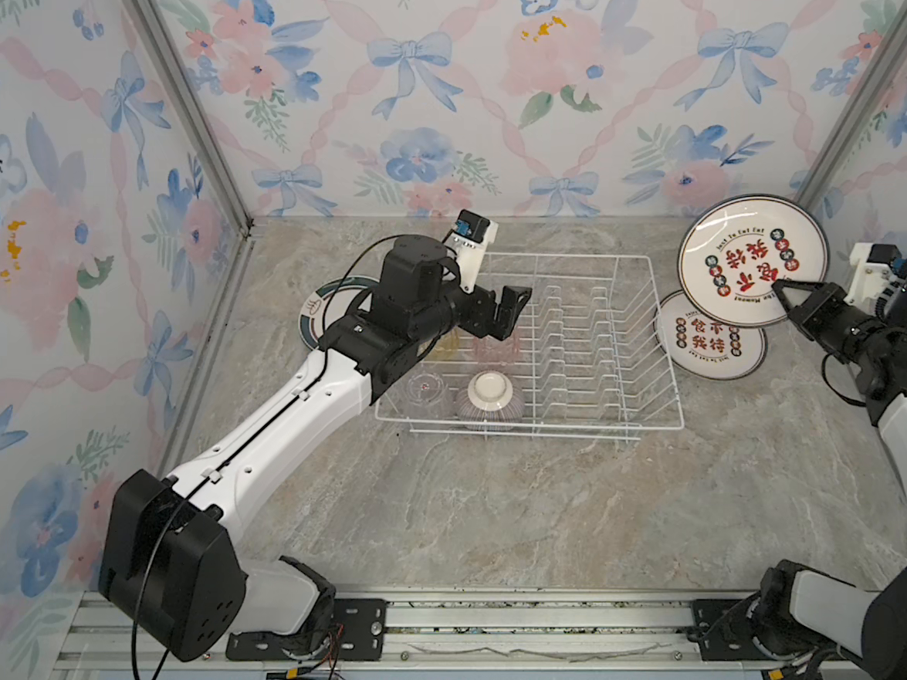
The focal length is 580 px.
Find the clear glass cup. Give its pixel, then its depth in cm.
(424, 387), 86.1 cm
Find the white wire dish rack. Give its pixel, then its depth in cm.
(585, 352), 102.5 cm
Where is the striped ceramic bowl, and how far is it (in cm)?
(490, 391), 89.3 cm
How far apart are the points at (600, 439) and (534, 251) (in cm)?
41.3
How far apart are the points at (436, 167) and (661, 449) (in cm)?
67.2
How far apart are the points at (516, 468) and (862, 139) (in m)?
0.86
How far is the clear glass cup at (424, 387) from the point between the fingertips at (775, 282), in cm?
52.3
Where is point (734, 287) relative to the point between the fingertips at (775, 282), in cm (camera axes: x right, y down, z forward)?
-4.5, 0.7, 2.9
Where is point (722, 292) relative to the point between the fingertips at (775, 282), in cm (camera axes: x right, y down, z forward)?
-6.0, 1.4, 3.6
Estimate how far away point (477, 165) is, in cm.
116.2
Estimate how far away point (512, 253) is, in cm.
117.7
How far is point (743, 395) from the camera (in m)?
0.97
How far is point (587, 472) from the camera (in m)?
0.89
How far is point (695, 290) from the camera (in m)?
0.85
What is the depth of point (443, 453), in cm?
91.3
